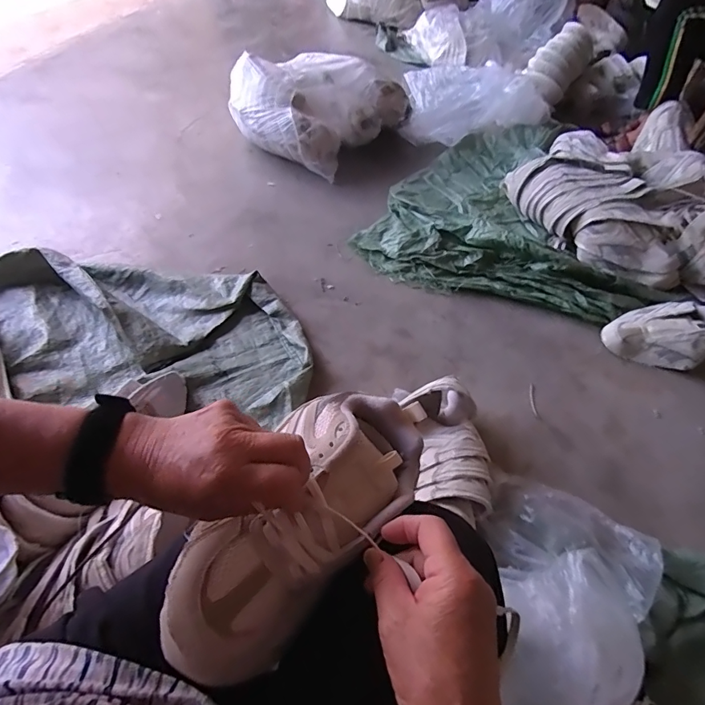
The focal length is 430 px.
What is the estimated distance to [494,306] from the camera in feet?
3.366

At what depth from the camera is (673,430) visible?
2.828 feet

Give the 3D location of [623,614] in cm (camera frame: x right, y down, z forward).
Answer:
(36.4, 35.2, 57.3)

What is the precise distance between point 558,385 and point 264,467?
2.667 feet

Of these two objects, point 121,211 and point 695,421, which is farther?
point 121,211

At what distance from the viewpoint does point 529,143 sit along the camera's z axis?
54.41 inches

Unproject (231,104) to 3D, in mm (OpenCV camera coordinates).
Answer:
(-351, -722, 1242)

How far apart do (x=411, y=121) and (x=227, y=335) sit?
3.213 ft

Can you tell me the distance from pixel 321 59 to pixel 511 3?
2.975 ft

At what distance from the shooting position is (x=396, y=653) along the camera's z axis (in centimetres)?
23.4

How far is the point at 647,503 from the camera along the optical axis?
2.544 feet

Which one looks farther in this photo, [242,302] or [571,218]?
[571,218]

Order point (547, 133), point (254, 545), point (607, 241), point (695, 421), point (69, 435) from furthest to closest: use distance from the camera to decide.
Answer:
point (547, 133), point (607, 241), point (695, 421), point (254, 545), point (69, 435)

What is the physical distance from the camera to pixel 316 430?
35.0 cm

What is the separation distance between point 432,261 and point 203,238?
0.607 metres

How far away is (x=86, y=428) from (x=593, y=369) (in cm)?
97.1

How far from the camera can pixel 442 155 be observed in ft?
4.430

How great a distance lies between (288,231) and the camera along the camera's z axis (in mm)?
1152

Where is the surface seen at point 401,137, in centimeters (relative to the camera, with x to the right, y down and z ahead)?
(16.6, -73.3, 145.8)

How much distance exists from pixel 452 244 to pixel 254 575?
96.8cm

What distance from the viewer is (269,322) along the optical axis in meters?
0.980

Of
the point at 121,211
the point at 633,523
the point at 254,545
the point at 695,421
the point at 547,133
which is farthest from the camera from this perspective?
the point at 547,133
